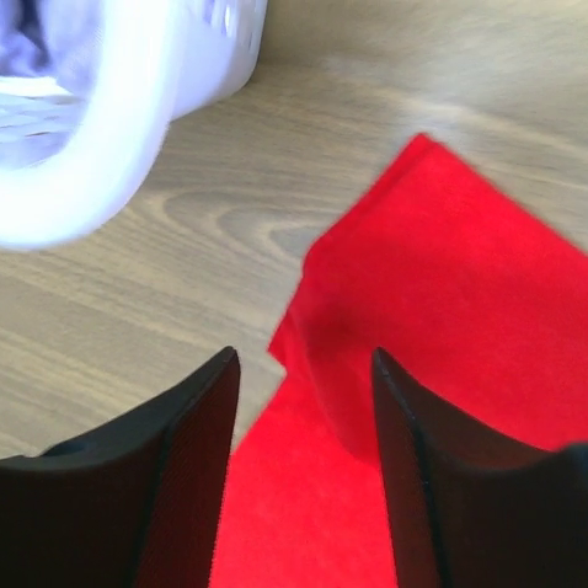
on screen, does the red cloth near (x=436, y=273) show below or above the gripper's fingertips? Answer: above
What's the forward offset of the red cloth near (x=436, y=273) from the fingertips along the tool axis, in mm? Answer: about 34 millimeters
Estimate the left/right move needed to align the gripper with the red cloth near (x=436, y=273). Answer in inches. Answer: 1.8 inches right
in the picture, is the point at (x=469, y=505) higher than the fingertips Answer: no
